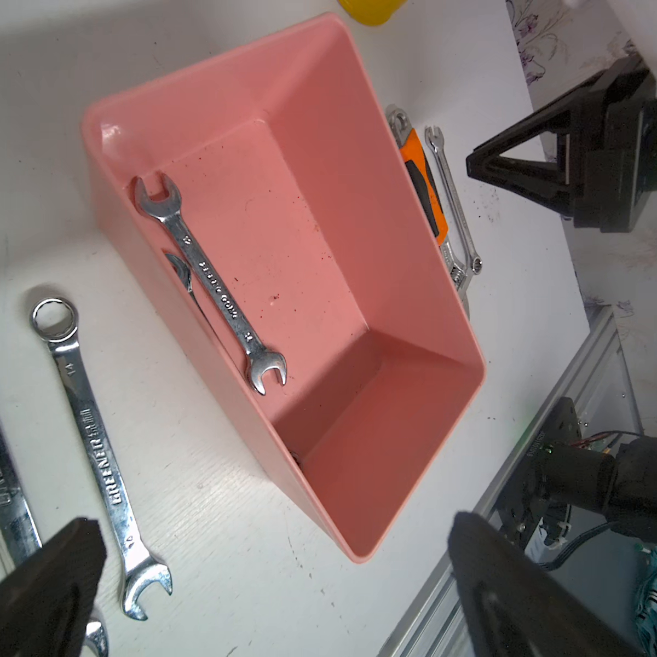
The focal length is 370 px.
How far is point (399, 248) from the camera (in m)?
0.251
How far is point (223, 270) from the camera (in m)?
0.245
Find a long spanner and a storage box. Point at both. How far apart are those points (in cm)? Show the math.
Long spanner: at (144, 571), depth ≈ 21.0 cm
Storage box: at (261, 126), depth ≈ 26.4 cm
Offset in the image plane ≈ 27.2 cm
Depth offset = 26.4 - 21.0 = 5.4 cm
Total distance = √(offset in the image plane² + depth offset²) = √(27.2² + 5.4²) = 27.7 cm
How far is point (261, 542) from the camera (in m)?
0.255
